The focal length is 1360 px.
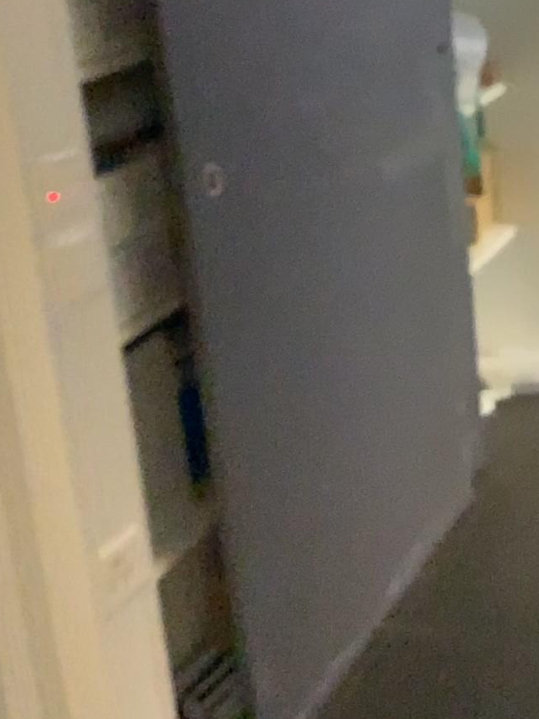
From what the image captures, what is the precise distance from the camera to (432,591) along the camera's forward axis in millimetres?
2881

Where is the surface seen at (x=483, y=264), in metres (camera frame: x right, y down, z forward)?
(0.55, -0.24, 3.45)

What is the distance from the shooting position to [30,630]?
171 centimetres

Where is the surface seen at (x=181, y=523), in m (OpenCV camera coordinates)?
(-0.15, 0.28, 2.46)

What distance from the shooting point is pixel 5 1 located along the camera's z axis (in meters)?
1.45

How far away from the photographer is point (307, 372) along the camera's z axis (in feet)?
8.04

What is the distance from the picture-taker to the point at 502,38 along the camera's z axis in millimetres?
3323

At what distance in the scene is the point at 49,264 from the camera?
1.57 meters

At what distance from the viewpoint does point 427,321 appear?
117 inches

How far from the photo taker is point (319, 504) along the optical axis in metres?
2.52

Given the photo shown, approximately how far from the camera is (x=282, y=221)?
2.33 m

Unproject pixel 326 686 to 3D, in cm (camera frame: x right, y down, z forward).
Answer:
(11, 60, 260)
